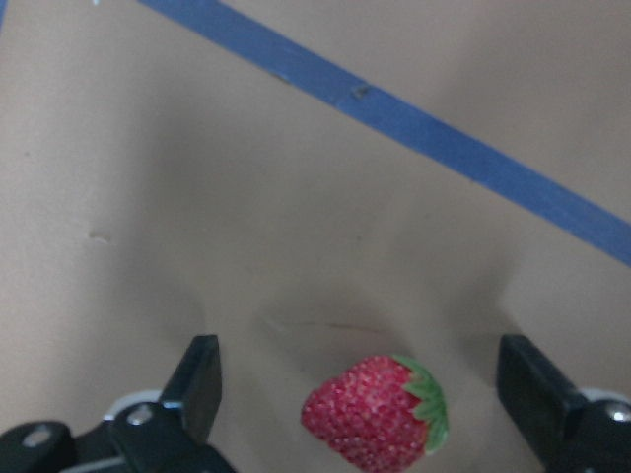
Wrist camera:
**distance from camera to pixel (x=312, y=383), in cm?**
~14.8 cm.

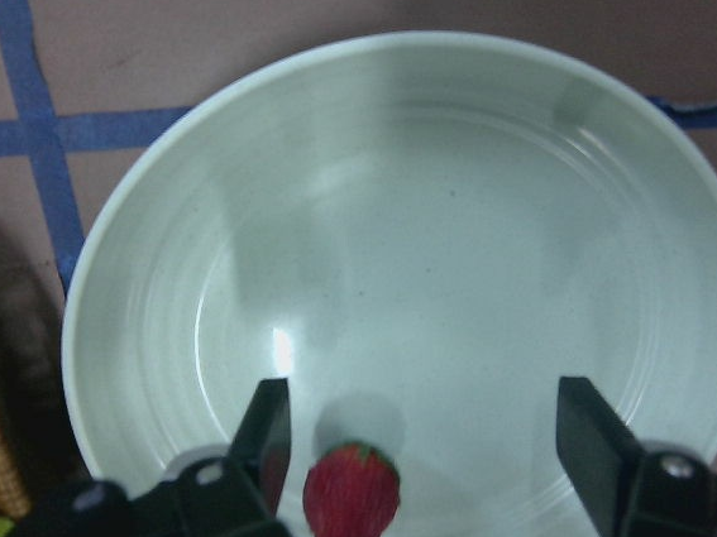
**distance from camera to pixel (x=195, y=229), in cm?**
~16.4 cm.

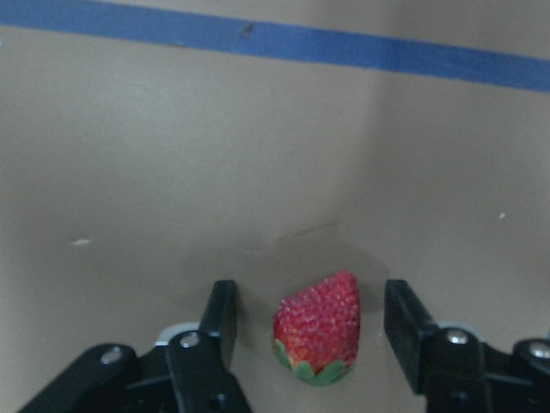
**distance from camera to pixel (x=329, y=156), in cm?**
~13.4 cm.

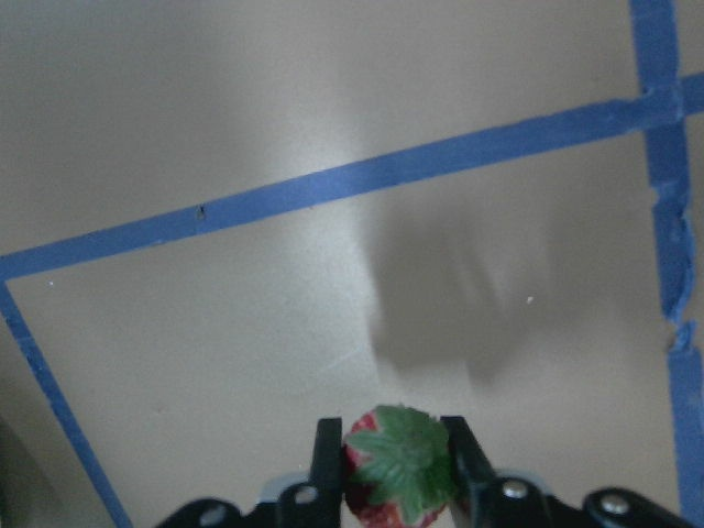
**distance from camera to pixel (x=589, y=353), in cm?**
~15.9 cm.

